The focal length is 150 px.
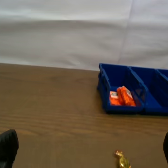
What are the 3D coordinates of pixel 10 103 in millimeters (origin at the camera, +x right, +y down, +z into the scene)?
(-185, 50, 388)

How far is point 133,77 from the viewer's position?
1.417 feet

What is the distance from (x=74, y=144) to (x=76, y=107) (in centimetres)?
12.0

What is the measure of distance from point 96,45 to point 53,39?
0.159 meters

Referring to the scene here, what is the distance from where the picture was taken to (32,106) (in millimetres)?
390

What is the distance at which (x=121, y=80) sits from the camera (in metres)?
0.507

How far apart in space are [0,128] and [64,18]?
1.299ft

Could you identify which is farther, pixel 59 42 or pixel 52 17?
pixel 59 42

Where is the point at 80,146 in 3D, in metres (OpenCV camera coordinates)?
(-0.006, 0.124, 0.299)

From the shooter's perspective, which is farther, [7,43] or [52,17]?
[7,43]

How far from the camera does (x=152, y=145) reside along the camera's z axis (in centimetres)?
31.8

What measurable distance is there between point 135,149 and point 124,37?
40.6cm

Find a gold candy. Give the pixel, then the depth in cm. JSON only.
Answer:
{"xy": [122, 160], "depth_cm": 27.2}

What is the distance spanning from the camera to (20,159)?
26.1 centimetres

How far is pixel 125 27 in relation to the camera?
21.59 inches

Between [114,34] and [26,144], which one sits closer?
[26,144]

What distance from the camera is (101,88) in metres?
0.439

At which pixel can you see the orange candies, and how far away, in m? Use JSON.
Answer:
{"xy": [122, 96], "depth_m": 0.410}

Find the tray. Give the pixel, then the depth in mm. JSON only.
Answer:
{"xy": [154, 95], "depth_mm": 486}

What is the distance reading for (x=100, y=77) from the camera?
1.500 feet
